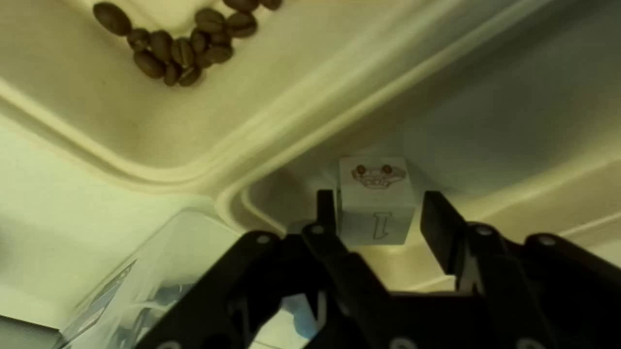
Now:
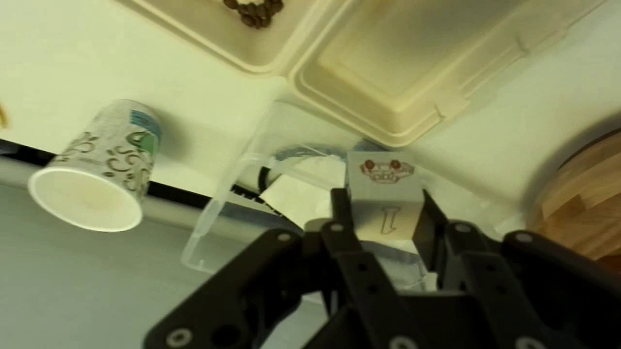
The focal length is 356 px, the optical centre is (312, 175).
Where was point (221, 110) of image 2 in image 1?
[74, 208]
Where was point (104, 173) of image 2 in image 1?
out of view
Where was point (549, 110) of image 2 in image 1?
hidden
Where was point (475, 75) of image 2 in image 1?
hidden
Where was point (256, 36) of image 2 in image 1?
[163, 100]
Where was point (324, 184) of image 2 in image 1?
hidden
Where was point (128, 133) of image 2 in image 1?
out of view
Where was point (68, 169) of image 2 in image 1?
out of view
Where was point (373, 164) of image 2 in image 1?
moved
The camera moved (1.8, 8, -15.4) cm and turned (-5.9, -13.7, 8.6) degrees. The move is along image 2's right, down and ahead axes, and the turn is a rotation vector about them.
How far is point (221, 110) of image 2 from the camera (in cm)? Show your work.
Match in image 1: (74, 208)
Lens distortion: small
Without the rotation = (74, 208) rotated by (5.9, 13.7, -8.6) degrees = (187, 195)
Disparity in y = 195 - 110 = 85 px
Pixels from centre = 195 - 175 = 20 px
Depth = (focal length × move down - pixels from centre × move ahead) / disparity = (356 × 8 - 20 × (-15.4)) / 85 = (2848 - (-308)) / 85 = 3156 / 85 = 37.1 cm
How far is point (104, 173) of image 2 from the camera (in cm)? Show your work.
Match in image 1: out of view, so can't triangulate
Estimated depth ≈ 30.7 cm
